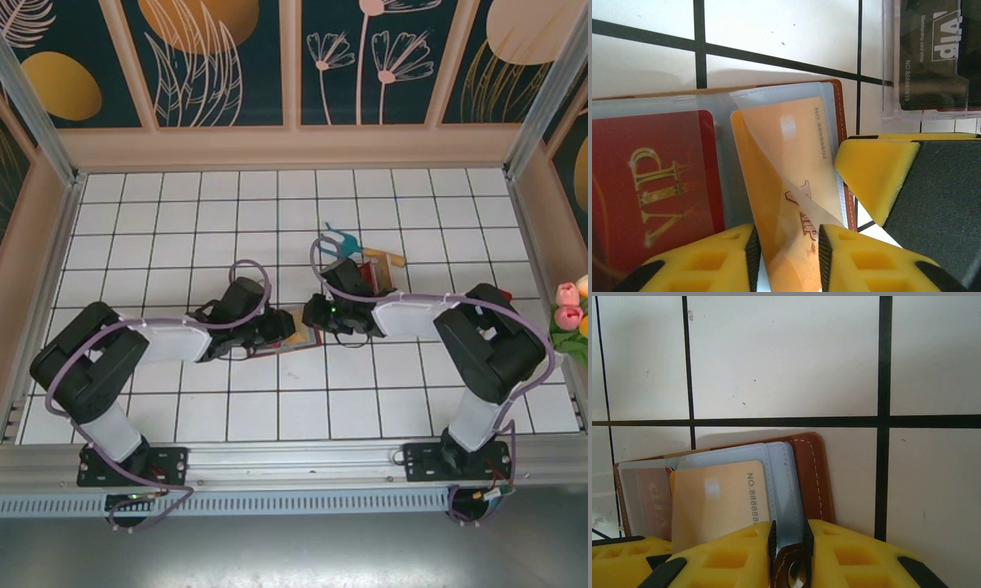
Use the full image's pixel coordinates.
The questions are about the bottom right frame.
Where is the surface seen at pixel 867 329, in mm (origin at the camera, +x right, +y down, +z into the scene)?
(27, -39, 80)

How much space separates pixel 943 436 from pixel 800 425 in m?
0.049

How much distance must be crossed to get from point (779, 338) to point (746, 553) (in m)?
0.080

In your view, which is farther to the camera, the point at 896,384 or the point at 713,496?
the point at 713,496

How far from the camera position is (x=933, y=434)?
7.3cm

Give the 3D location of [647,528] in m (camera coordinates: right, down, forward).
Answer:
(-0.086, 0.052, 0.147)

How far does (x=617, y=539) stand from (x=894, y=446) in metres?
0.150

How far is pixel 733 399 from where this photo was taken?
114 mm

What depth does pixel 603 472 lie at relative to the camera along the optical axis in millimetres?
198

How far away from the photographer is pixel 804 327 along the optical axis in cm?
9.2

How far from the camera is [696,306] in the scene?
0.121 meters

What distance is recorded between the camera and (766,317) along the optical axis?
100 mm

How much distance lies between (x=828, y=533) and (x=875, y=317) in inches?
2.85

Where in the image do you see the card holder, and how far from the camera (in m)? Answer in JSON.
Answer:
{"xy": [818, 478], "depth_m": 0.092}

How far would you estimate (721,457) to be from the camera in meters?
0.109

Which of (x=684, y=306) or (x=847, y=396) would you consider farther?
(x=684, y=306)

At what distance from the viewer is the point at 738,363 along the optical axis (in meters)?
0.110

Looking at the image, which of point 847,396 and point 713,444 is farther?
point 713,444
